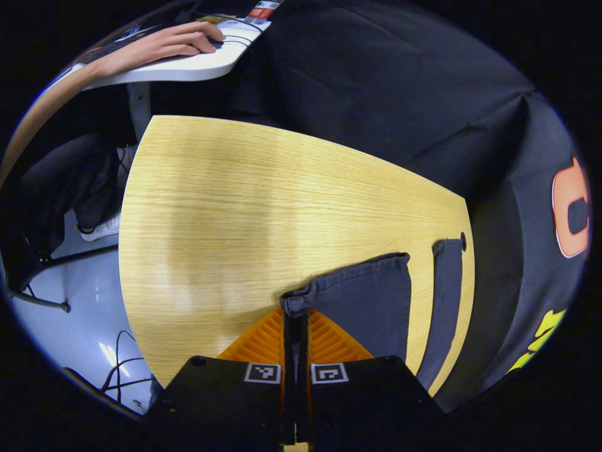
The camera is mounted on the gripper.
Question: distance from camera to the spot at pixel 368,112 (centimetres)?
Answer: 50.9 cm

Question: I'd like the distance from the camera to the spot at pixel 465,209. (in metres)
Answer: 0.432 m

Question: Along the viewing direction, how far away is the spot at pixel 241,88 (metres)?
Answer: 0.541 m

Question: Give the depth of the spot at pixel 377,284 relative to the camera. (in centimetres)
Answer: 19.0 cm

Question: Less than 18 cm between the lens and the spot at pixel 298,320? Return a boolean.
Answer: True

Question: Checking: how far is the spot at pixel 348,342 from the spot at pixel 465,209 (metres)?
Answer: 0.578 m

